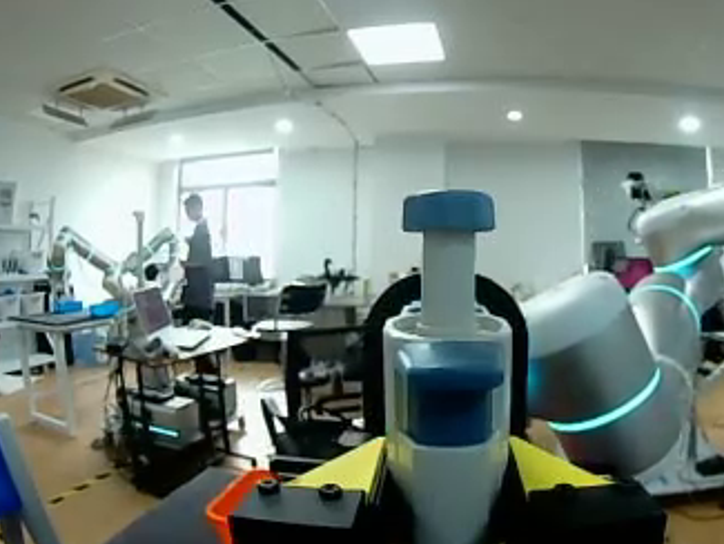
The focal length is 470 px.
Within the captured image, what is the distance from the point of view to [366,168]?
17.454 feet

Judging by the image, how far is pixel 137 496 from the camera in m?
1.982

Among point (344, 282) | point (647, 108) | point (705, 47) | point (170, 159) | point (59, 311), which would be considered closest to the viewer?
point (705, 47)

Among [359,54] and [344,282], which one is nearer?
[359,54]

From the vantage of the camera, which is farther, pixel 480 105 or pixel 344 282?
pixel 344 282

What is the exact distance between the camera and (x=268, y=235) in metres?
5.640

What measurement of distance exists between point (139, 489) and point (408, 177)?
4169 millimetres

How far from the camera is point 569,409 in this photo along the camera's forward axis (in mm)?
313

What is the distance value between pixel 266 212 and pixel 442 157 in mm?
2197

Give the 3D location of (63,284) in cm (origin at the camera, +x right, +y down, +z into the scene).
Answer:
(-193.4, 8.2, 260.0)

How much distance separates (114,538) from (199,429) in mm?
2239

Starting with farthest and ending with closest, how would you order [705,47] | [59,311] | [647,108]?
[647,108]
[59,311]
[705,47]

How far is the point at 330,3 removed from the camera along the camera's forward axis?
8.115ft

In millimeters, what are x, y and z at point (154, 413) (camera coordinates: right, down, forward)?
(-1235, 811, 2497)

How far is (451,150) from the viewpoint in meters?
5.115

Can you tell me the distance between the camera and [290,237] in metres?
5.504

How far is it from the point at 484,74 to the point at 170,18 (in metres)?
2.453

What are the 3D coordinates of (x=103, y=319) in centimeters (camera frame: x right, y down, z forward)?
(-178.5, 32.3, 288.6)

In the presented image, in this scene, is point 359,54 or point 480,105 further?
point 480,105

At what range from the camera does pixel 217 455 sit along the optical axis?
99.63 inches

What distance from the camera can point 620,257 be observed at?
4725 mm

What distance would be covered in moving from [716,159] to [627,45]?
311.6 centimetres

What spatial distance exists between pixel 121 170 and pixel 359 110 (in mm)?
3342
